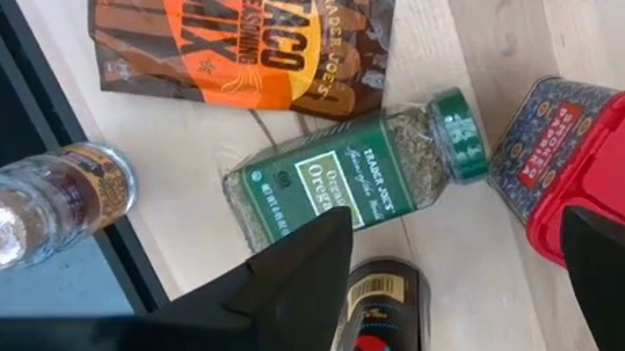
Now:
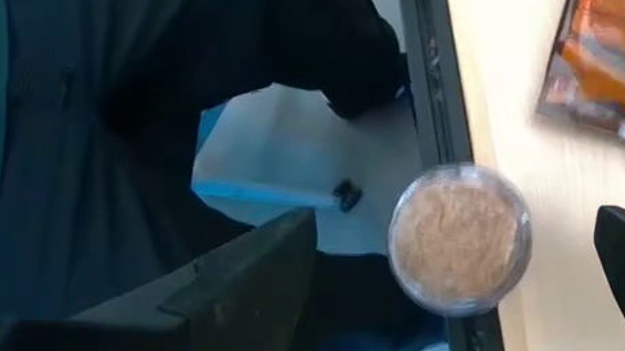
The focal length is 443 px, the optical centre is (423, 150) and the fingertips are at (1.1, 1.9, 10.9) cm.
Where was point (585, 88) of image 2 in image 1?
[133, 64]
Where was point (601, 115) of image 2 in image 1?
[156, 84]
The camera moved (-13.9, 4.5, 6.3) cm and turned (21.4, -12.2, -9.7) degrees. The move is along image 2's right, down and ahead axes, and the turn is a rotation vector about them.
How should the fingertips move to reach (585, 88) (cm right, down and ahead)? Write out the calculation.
Match in image 1: (133, 64)
Lens distortion: small
Without the rotation = (133, 64) rotated by (-21.4, 12.2, 9.7) degrees = (260, 196)
Shift in x = 260 - 585 = -325 px
Pixels from centre = 260 - 423 = -163 px
Depth = (focal length × move right - pixels from centre × move ahead) / shift = (443 × (-13.9) - (-163) × 6.3) / (-325) = (-6157.7 - (-1026.9)) / (-325) = -5130.8 / (-325) = 15.8 cm
Right of the camera = (x - centre x) × depth / focal length = (585 - 423) × 15.8 / 443 = 5.8 cm
Down from the camera = (y - centre y) × depth / focal length = (88 - 150) × 15.8 / 443 = -2.2 cm
From the fingertips = (right, down, depth) - fingertips = (5.8, -2.2, 15.8) - (1.1, 1.9, 10.9) = (4.7, -4.1, 4.9) cm
If I closed now, would that point be between the fingertips? no
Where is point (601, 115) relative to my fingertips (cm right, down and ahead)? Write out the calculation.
Match in image 1: (156, 84)
Lens distortion: small
Without the rotation = (156, 84) rotated by (-21.4, 12.2, 9.7) degrees = (272, 217)
Shift in x = 272 - 601 = -329 px
Pixels from centre = 272 - 423 = -151 px
Depth = (focal length × move right - pixels from centre × move ahead) / shift = (443 × (-13.9) - (-151) × 6.3) / (-329) = (-6157.7 - (-951.3)) / (-329) = -5206.4 / (-329) = 15.8 cm
Right of the camera = (x - centre x) × depth / focal length = (601 - 423) × 15.8 / 443 = 6.3 cm
Down from the camera = (y - centre y) × depth / focal length = (115 - 150) × 15.8 / 443 = -1.2 cm
From the fingertips = (right, down, depth) - fingertips = (6.3, -1.2, 15.8) - (1.1, 1.9, 10.9) = (5.2, -3.1, 4.9) cm
If I closed now, would that point be between the fingertips? no
